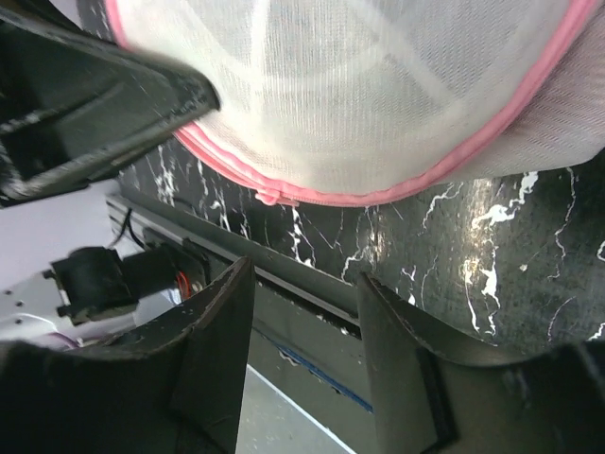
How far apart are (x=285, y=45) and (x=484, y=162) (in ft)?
0.235

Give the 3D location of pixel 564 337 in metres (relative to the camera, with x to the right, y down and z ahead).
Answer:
(0.128, 0.053, 0.182)

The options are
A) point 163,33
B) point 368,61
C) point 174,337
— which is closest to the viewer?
point 174,337

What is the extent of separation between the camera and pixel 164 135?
0.140m

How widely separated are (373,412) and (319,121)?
8.7 cm

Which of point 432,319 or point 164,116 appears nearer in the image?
point 432,319

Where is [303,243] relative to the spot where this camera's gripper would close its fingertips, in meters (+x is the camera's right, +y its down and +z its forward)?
(0.000, -0.009, 0.165)

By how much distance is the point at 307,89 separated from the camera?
0.363ft

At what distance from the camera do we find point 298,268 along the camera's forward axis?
0.332m

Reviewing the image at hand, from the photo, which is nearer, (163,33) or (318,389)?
(163,33)

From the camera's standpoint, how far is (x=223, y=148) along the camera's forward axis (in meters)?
0.141

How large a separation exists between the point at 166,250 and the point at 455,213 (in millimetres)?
417

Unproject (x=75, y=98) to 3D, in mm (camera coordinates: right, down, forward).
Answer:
(-86, -49, 137)

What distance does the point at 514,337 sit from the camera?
20.0 centimetres

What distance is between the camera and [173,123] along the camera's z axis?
136 mm

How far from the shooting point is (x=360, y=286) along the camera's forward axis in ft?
0.426

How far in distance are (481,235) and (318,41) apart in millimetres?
144

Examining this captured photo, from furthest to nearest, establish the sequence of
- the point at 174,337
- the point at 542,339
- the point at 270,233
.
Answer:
the point at 270,233, the point at 542,339, the point at 174,337

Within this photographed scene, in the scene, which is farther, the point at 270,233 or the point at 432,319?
the point at 270,233

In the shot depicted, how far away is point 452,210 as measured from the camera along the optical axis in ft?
0.682

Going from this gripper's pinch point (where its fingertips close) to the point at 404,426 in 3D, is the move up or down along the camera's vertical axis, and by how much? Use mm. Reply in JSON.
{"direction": "down", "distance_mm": 20}

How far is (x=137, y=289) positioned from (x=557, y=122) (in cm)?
48.0

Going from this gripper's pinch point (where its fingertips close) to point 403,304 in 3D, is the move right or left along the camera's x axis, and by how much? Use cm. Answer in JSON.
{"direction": "right", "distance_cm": 2.8}

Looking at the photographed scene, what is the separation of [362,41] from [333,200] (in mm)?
54

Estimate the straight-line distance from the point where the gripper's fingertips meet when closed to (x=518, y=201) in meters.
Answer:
0.116

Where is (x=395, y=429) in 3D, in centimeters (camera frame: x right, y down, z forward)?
(2.0, 4.4, 8.1)

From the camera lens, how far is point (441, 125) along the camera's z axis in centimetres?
10.6
